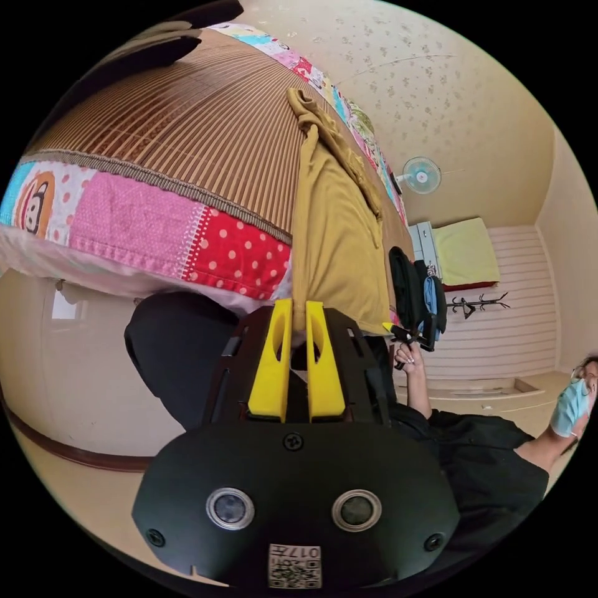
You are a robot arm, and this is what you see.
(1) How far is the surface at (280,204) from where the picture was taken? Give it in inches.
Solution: Estimated at 9.7 inches.
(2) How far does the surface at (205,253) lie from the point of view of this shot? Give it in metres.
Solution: Looks like 0.178 metres.
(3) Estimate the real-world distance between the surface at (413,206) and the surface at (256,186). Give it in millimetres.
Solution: Straight line: 2954 millimetres.
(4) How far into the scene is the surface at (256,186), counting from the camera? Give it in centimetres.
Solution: 21.2 centimetres or so.
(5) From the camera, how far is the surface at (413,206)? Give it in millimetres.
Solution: About 2131 millimetres.
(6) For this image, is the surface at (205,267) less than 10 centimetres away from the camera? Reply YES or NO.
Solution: NO
